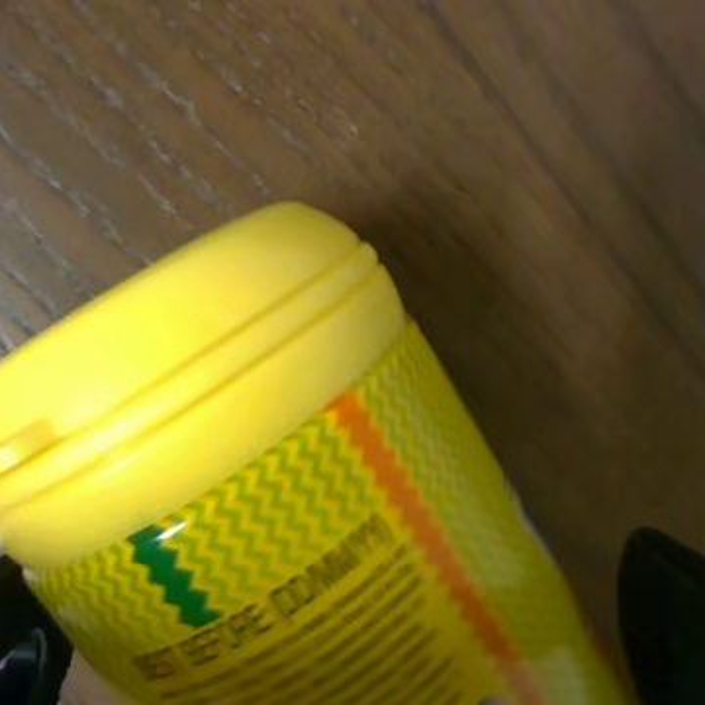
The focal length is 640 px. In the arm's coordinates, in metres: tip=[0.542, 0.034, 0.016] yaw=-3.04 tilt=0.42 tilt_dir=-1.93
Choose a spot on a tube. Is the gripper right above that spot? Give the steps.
Tube: at (247, 451)
Spot straight below the gripper: (337, 582)
Error right in the image ≈ -0.014 m
Error up in the image ≈ 0.027 m
Image right, in the arm's axes = (cos(yaw), sin(yaw)) = (cos(-3.04), sin(-3.04)) = (-0.995, -0.101)
Image up, in the arm's axes = (-sin(yaw), cos(yaw)) = (0.101, -0.995)
Move = error right * image right + error up * image up = -0.014 * (-0.995, -0.101) + 0.027 * (0.101, -0.995) = (0.017, -0.025) m
New position = tip + move = (0.542, 0.034) + (0.017, -0.025) = (0.559, 0.009) m
Length of the move = sqrt(0.017^2 + (-0.025)^2) = 0.030 m
Lined up (within 0.02 m)? 0.030 >= 0.02, so no
